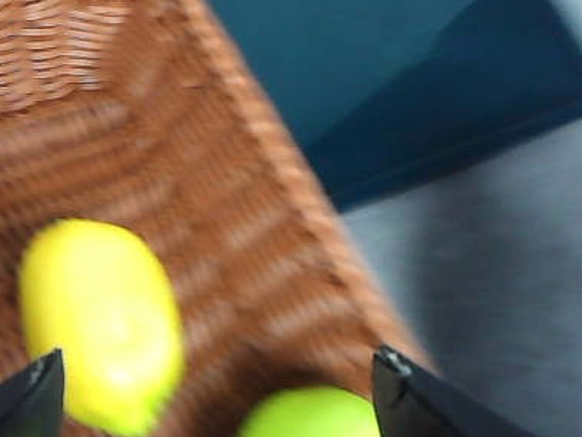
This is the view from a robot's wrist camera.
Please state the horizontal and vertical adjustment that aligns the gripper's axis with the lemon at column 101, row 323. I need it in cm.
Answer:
Go 4.1 cm left and 4.0 cm down.
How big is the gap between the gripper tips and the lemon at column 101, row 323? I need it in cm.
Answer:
Looks like 11.1 cm.
